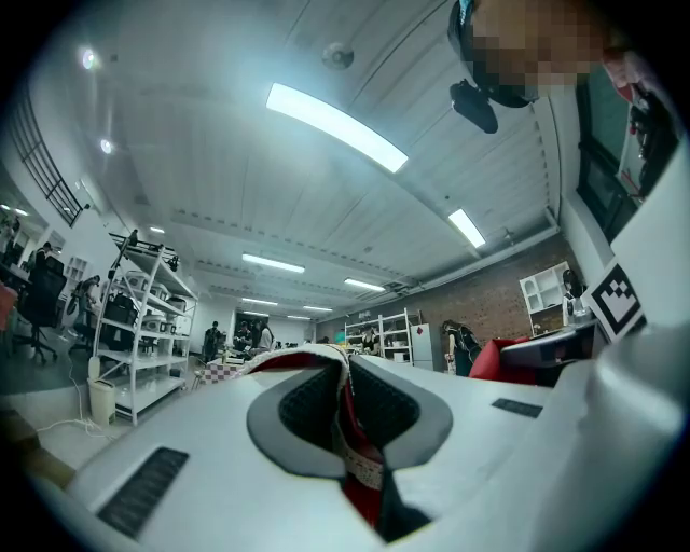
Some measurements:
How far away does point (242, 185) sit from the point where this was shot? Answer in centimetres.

176.3 centimetres

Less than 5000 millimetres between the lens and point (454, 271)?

yes

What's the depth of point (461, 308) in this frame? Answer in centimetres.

335.2 centimetres

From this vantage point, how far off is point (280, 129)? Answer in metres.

1.082 metres

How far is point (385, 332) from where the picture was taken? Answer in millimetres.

4527 millimetres

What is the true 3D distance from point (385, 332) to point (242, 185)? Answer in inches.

186.7 inches

